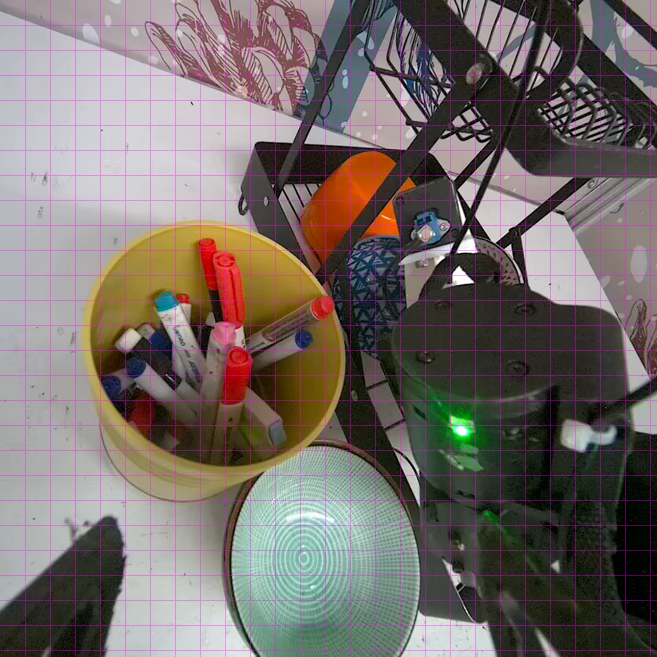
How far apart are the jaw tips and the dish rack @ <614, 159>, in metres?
Close to 0.234 m.

